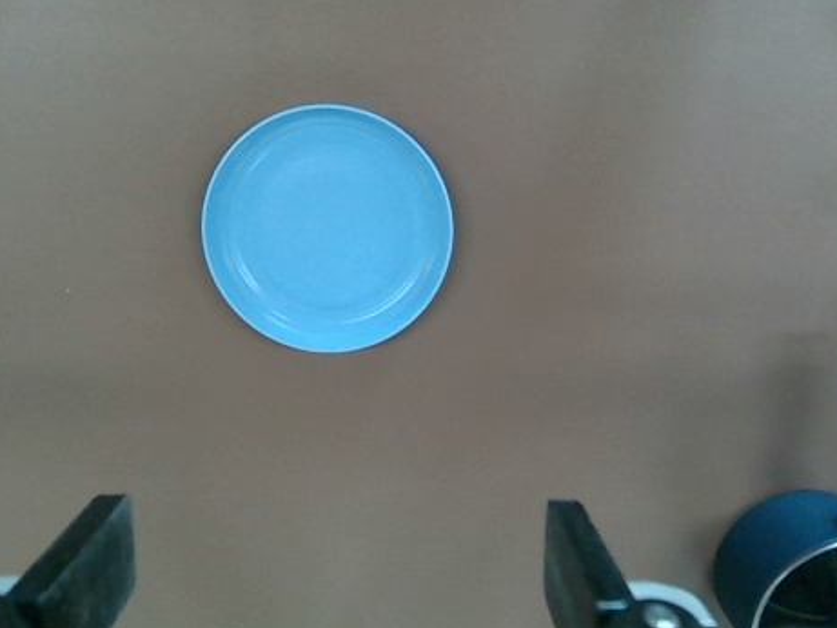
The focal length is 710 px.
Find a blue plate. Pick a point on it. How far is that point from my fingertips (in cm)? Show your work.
Where the fingertips would meet: pixel (346, 516), depth ~ 16.4 cm
Blue plate: pixel (325, 207), depth ~ 56.7 cm
Ahead = object depth - fingertip depth = 56.7 - 16.4 = 40.3 cm
Right of the fingertips ~ -4.3 cm
Down from the fingertips ~ -10.2 cm
Distance = sqrt(ahead**2 + right**2 + down**2) = sqrt(40.3**2 + (-4.3)**2 + (-10.2)**2) = 41.8 cm
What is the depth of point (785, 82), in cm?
55.0
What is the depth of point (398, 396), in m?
0.605
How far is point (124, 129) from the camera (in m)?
0.562
